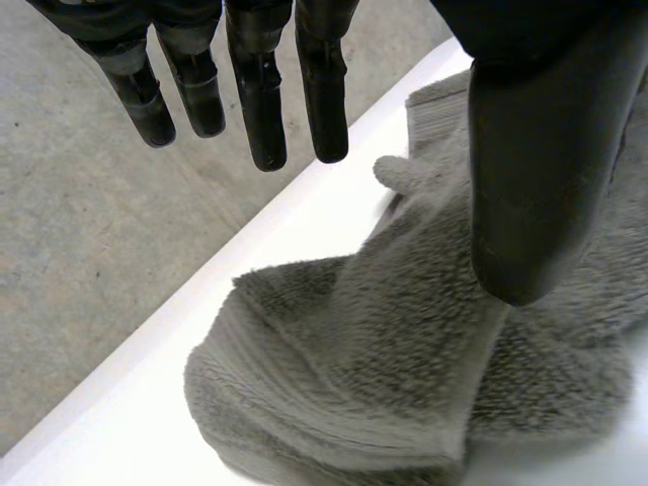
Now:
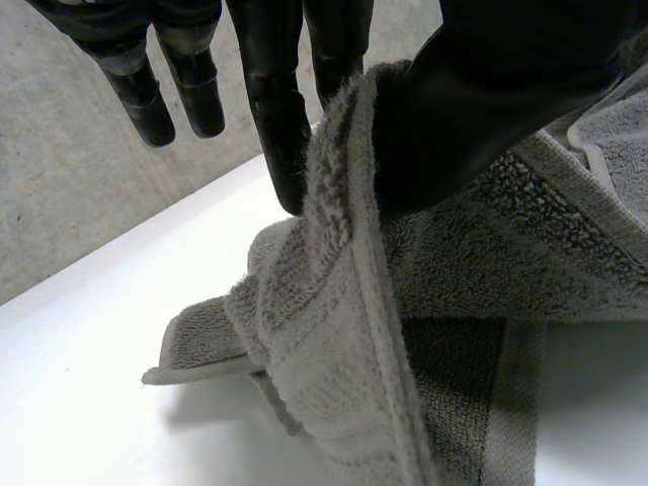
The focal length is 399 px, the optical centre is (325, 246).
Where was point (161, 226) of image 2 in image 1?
[235, 253]
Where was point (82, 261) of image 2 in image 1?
[165, 306]
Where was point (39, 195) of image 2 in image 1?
[112, 248]
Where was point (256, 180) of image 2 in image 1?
[323, 183]
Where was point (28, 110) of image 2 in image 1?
[86, 165]
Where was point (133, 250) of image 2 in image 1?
[212, 285]
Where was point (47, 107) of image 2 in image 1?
[102, 158]
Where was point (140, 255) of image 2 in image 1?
[221, 289]
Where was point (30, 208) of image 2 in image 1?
[106, 262]
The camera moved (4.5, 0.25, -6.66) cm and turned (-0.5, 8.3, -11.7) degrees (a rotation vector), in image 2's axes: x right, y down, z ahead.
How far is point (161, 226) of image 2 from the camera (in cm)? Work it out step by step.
In image 1: (235, 253)
Lens distortion: small
With the camera's turn undone = (235, 253) rotated by (0.5, -8.3, 11.7) degrees = (173, 224)
Disparity in x = 173 − 161 = 12 px
Pixels from centre = 173 − 325 = -152 px
Depth = (focal length × move right − pixels from centre × move ahead) ÷ disparity = (399 × 4.5 − (-152) × (-6.66)) ÷ 12 = (1795.5 − 1012.32) ÷ 12 = 783.18 ÷ 12 = 65.3 cm
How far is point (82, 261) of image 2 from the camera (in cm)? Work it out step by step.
In image 1: (165, 306)
Lens distortion: small
With the camera's turn undone = (165, 306) rotated by (0.5, -8.3, 11.7) degrees = (84, 264)
Disparity in y = 264 − 261 = 3 px, too small to triangulate
Depth by eye ≈ 63.9 cm
